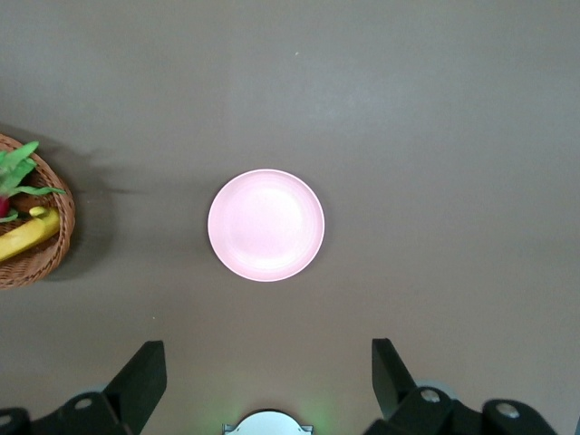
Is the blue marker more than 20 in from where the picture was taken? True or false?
The camera can't see the blue marker from here.
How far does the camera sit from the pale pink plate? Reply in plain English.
Estimated at 24 in.
